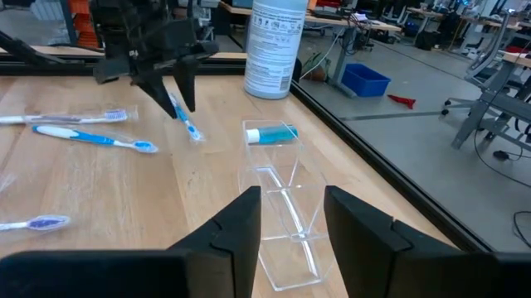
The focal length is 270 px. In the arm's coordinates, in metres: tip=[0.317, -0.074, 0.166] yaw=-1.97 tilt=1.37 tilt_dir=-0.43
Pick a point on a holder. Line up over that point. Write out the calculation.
Holder: at (282, 179)
Where the gripper would land: below the picture
Error right in the picture ≈ 0.032 m
Error up in the picture ≈ 0.215 m
Picture right, in the arm's axes = (cos(yaw), sin(yaw)) = (cos(-1.97), sin(-1.97)) = (-0.389, -0.921)
Picture up, in the arm's axes = (-sin(yaw), cos(yaw)) = (0.921, -0.389)
Move = error right × picture right + error up × picture up = 0.032 × (-0.389, -0.921) + 0.215 × (0.921, -0.389) = (0.186, -0.113) m
Target = tip + move = (0.317, -0.074) + (0.186, -0.113) = (0.503, -0.187) m
Distance to move = √(0.186² + (-0.113)²) = 0.218 m
Lined up to begin with (within 0.02 m)? 0.218 ≥ 0.02, so no
